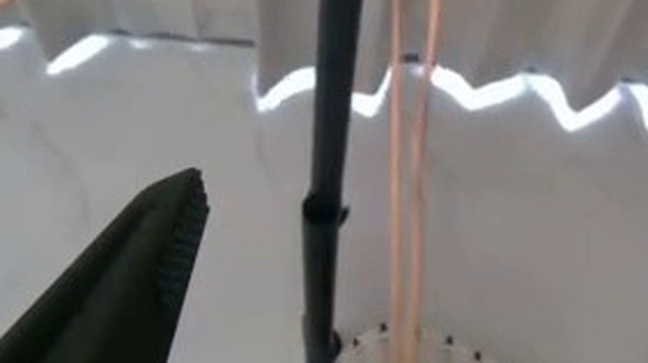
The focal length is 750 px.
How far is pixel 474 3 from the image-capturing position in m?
1.25

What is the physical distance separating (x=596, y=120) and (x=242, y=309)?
76.2cm

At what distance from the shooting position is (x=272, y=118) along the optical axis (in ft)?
4.54

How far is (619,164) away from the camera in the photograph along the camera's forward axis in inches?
53.82

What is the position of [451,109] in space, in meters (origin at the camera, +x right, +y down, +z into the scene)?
(0.250, -0.141, 1.418)

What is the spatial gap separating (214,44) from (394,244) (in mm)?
502

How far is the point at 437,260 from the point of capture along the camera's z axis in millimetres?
1273

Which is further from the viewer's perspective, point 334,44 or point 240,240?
point 240,240

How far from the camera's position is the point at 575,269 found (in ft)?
4.14

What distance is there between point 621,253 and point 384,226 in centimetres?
43.0

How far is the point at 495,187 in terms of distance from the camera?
1.34 meters

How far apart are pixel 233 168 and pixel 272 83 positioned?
17.3 cm

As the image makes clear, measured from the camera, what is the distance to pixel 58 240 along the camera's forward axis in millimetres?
1275

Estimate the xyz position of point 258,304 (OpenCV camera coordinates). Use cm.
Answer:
(-10.0, 19.8, 122.6)

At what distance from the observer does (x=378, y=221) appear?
130.7 cm

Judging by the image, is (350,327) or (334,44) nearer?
(334,44)

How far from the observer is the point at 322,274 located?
554 mm

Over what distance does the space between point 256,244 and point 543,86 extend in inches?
24.95

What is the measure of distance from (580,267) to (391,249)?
33.6 centimetres

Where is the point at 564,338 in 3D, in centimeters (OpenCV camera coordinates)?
(40.4, 26.2, 119.8)

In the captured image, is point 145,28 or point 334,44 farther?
point 145,28
